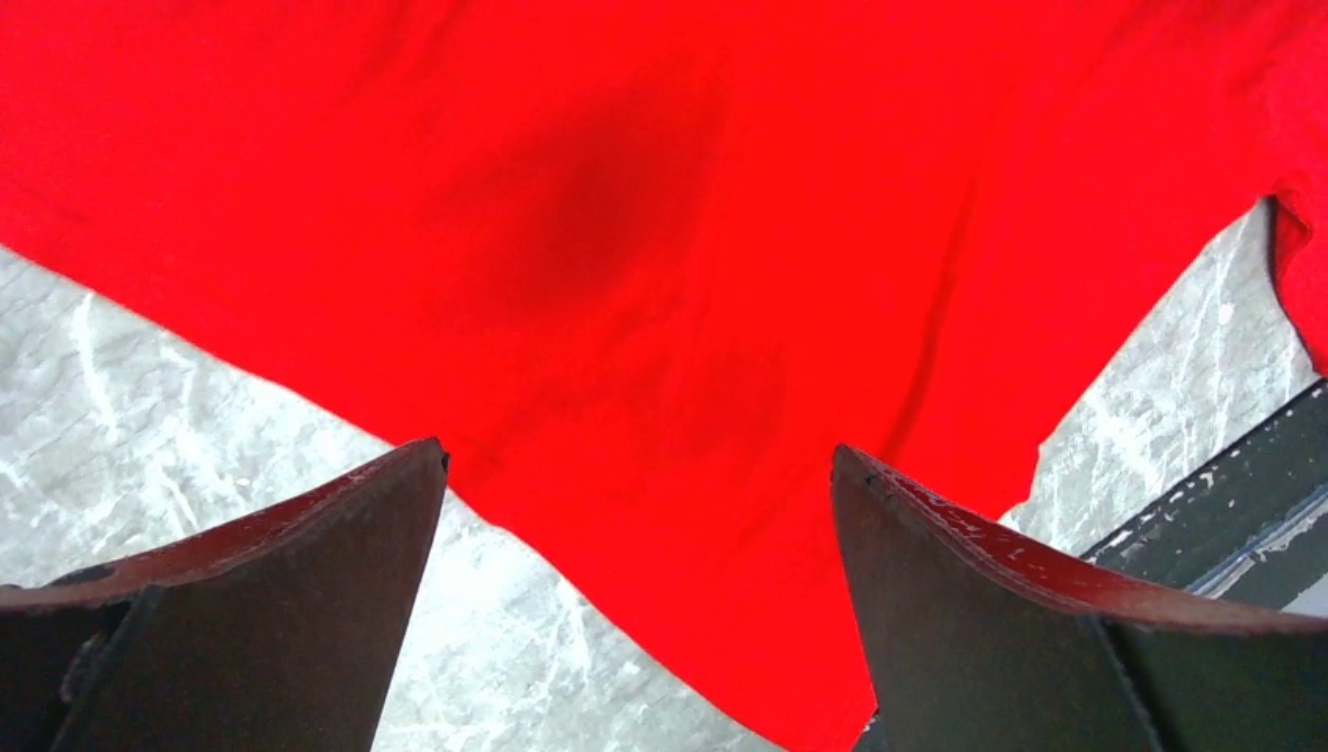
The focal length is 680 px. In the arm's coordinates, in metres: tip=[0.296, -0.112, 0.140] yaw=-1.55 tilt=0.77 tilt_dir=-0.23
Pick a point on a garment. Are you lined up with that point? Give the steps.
Garment: at (652, 243)
Spot straight below the gripper: (572, 378)
Error right in the image ≈ 0.032 m
Error up in the image ≈ 0.053 m
Image right, in the arm's axes = (cos(yaw), sin(yaw)) = (cos(-1.55), sin(-1.55)) = (0.021, -1.000)
Image up, in the arm's axes = (-sin(yaw), cos(yaw)) = (1.000, 0.021)
Move = error right × image right + error up × image up = 0.032 × (0.021, -1.000) + 0.053 × (1.000, 0.021) = (0.054, -0.031) m
Target = tip + move = (0.296, -0.112) + (0.054, -0.031) = (0.350, -0.143) m
Distance to move = √(0.054² + (-0.031)²) = 0.062 m
Lined up (within 0.02 m)? 0.062 ≥ 0.02, so no
